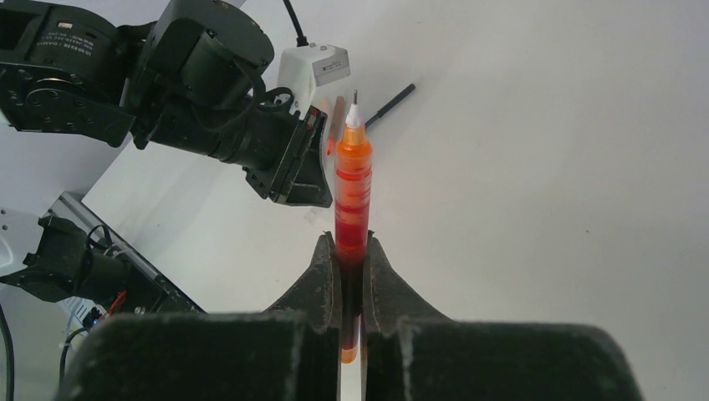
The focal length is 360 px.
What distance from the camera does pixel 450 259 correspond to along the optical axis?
15.00 inches

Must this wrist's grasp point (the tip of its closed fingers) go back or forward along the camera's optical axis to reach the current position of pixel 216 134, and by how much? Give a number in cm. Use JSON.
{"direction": "forward", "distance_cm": 14.5}

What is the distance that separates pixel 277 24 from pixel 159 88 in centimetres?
52.7

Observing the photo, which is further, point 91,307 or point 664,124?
point 91,307

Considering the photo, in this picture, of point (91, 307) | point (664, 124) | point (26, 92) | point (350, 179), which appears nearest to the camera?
point (350, 179)

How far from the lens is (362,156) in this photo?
0.10 meters

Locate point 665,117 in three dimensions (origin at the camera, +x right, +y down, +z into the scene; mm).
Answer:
(318, -86, 368)

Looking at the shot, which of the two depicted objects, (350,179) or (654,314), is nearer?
(350,179)

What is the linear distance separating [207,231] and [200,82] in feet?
1.06

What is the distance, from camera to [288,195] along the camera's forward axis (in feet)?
1.22

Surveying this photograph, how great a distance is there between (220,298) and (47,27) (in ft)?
1.10

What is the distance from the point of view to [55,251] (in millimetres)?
423

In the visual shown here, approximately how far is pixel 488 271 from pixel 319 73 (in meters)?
0.25

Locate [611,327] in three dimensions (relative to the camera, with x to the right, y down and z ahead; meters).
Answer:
(0.218, 0.109, 0.305)

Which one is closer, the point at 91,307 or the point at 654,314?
the point at 654,314

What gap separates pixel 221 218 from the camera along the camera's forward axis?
0.53 m

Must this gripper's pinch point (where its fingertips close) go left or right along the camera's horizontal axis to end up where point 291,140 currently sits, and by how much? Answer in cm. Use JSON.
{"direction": "left", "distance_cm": 5.9}

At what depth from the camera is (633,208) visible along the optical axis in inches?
13.39

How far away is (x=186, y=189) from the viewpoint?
1.913ft

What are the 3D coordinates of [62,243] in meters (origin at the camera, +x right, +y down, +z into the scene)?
(-0.361, 0.052, 0.435)

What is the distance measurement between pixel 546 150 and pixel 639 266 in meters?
0.14

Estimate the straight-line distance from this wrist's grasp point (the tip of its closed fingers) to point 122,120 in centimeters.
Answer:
20.4

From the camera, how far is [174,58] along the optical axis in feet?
0.78

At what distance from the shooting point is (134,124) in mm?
260

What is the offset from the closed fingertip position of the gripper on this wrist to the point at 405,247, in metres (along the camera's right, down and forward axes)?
(0.056, 0.036, 0.255)

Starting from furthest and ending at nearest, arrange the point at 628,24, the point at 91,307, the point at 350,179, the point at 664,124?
the point at 91,307 → the point at 628,24 → the point at 664,124 → the point at 350,179

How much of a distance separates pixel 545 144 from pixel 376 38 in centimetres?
32.6
